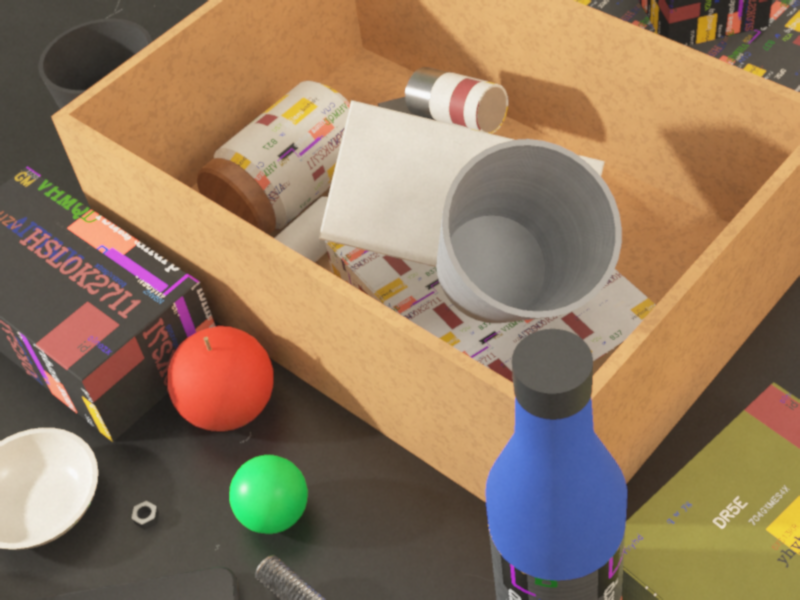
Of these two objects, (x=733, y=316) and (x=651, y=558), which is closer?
(x=651, y=558)

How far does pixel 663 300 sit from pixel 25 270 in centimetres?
38.3

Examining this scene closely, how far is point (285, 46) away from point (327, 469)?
324 mm

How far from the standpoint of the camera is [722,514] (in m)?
0.635

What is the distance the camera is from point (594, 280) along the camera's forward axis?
2.001 feet

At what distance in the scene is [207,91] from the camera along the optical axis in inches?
33.24

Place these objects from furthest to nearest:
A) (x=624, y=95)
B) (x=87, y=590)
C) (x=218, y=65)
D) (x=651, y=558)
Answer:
(x=218, y=65) > (x=624, y=95) > (x=87, y=590) > (x=651, y=558)

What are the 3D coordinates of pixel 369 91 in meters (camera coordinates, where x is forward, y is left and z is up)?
(0.921, 0.022, 0.153)

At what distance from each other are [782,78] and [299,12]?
334mm

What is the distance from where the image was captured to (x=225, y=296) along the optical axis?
75.9 cm

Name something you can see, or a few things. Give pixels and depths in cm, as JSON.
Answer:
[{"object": "box", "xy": [89, 305], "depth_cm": 73.6}, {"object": "bottle", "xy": [555, 482], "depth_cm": 49.8}]

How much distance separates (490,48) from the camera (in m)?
0.850

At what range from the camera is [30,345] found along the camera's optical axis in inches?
28.77

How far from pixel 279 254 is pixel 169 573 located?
0.186 metres

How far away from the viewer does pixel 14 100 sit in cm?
96.4

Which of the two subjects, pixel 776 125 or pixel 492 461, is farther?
pixel 776 125

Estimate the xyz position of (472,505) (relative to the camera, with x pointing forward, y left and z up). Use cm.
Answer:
(69.4, -4.0, -11.4)

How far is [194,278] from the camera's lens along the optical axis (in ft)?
2.544
